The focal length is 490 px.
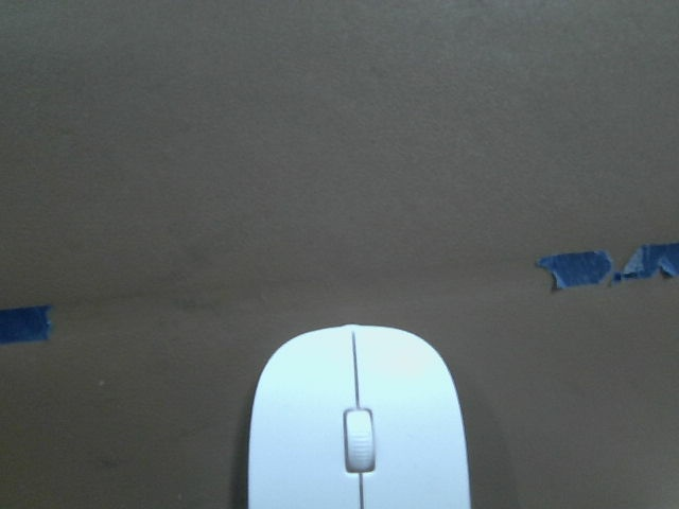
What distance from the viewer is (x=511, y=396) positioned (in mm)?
147

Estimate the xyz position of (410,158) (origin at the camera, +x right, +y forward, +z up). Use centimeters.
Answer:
(2.0, 14.3, 2.9)

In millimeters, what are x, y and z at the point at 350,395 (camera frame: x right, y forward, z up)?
(3, 129, -36)

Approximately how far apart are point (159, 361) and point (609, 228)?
13.8 centimetres

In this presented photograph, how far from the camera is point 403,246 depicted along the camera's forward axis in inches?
5.68

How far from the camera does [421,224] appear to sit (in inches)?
5.69

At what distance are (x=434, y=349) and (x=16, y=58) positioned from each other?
0.472ft

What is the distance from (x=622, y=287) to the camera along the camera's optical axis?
0.148 m

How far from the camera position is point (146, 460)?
0.142 m

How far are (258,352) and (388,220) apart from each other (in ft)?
0.177

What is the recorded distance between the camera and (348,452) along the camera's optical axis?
125mm

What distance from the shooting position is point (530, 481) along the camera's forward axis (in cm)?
14.8

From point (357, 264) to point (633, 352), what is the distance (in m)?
0.088

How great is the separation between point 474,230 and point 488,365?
0.132 ft

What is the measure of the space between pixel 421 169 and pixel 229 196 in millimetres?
56

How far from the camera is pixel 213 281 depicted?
0.142 metres

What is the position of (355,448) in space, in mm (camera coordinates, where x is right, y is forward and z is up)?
(4, 126, -49)

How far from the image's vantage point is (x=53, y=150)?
0.138 meters
